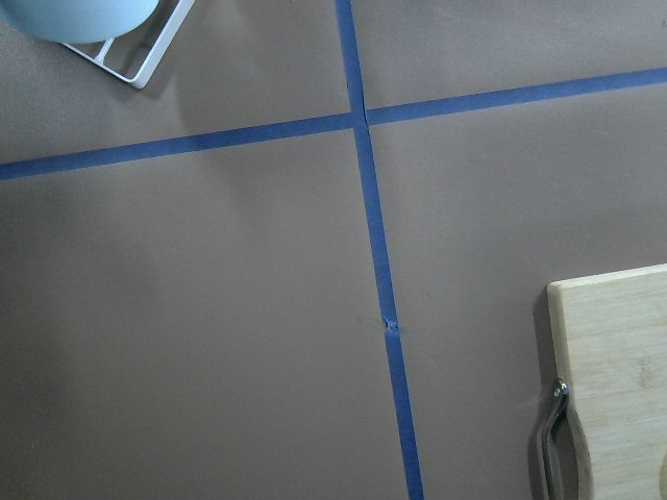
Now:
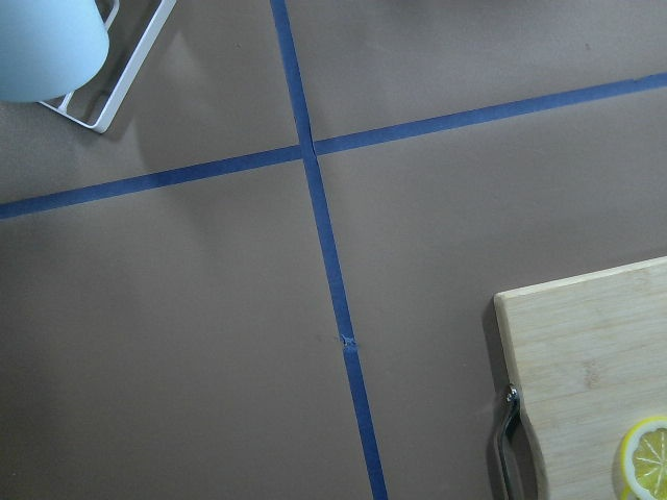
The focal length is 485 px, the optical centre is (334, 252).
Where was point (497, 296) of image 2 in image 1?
[552, 285]
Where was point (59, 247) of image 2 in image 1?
[89, 209]
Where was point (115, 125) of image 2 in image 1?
[154, 80]
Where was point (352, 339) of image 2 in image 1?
[395, 322]
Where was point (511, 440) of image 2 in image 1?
[554, 436]
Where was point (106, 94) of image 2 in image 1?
[147, 46]
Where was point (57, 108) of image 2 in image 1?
[94, 59]
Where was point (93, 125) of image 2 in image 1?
[131, 79]
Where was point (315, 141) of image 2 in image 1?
[367, 109]
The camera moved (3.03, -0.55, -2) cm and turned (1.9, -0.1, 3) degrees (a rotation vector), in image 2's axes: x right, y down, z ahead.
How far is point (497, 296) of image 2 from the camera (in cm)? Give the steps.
In image 1: (552, 285)
Lens distortion: small
Without the rotation = (552, 285) rotated by (-1.9, 0.1, -3) degrees = (555, 290)
Shift in x = 555 - 497 = 58 px
Pixels from centre = 555 - 334 = 221 px
Depth = (focal length * move right - pixels from centre * move ahead) / shift = (485 * 3.03 - 221 * (-2)) / 58 = (1469.55 - (-442)) / 58 = 1911.55 / 58 = 33.0 cm
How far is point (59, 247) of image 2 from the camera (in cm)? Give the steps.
In image 1: (89, 209)
Lens distortion: small
Without the rotation = (89, 209) rotated by (-1.9, 0.1, -3) degrees = (89, 238)
Shift in x = 89 - 59 = 30 px
Pixels from centre = 89 - 334 = -245 px
Depth = (focal length * move right - pixels from centre * move ahead) / shift = (485 * 3.03 - (-245) * (-2)) / 30 = (1469.55 - 490) / 30 = 979.55 / 30 = 32.7 cm
